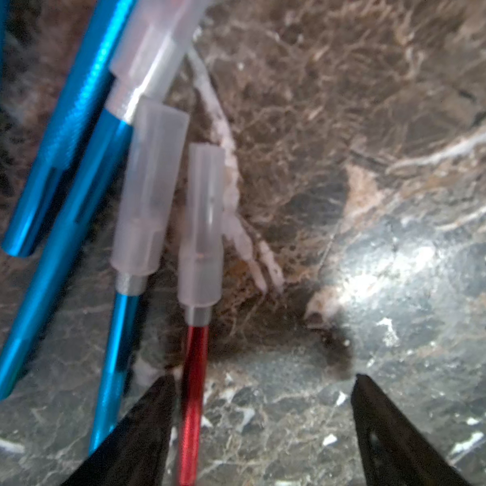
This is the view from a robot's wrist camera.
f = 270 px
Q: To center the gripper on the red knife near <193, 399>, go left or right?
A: From what I can see, left.
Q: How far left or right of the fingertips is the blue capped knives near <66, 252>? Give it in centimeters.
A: For the blue capped knives near <66, 252>: 5.3 centimeters to the left.
